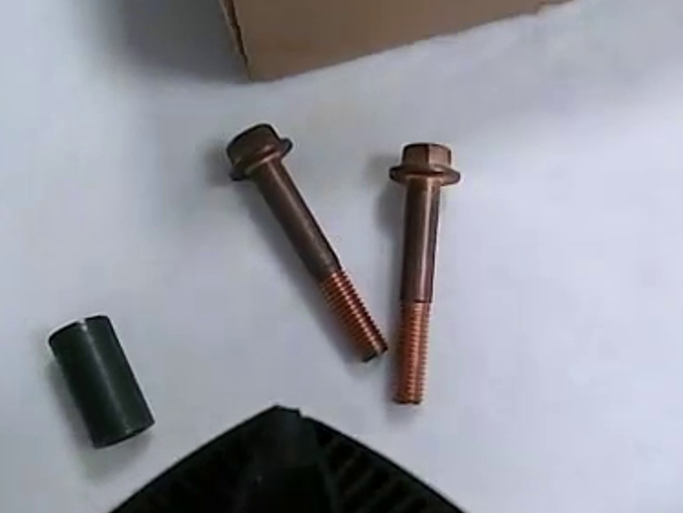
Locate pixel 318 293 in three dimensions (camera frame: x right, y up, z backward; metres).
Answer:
(-0.007, -0.011, -0.250)

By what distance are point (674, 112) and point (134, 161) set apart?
171mm

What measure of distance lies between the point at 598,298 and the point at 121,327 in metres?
0.14

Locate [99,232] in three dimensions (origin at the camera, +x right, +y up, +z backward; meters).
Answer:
(-0.075, 0.007, -0.256)

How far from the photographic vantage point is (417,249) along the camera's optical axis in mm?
243

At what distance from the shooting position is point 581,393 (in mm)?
242

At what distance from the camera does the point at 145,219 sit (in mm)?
257

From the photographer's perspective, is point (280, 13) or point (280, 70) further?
point (280, 70)

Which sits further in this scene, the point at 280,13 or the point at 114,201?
the point at 114,201

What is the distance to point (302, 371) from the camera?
0.803ft

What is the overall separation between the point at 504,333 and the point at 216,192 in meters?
0.10

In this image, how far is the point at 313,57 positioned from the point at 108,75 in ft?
0.22

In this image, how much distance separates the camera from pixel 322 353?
0.807 ft

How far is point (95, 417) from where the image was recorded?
0.23m

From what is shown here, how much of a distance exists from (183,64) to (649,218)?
154 mm

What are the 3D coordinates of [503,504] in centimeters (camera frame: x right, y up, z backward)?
(4.7, -7.2, -23.5)

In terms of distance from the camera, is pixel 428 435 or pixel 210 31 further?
pixel 210 31

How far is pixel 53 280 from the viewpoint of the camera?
0.25 meters

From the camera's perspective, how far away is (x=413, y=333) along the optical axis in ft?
0.78

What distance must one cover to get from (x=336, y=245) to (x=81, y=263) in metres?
0.08

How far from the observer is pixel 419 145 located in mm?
247
